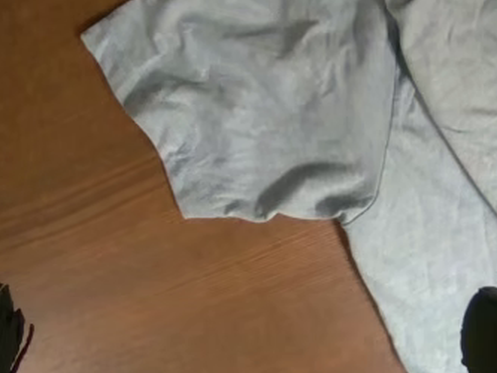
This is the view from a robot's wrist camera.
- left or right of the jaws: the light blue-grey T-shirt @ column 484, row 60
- right
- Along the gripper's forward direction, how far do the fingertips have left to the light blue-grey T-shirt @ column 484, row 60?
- 8.2in
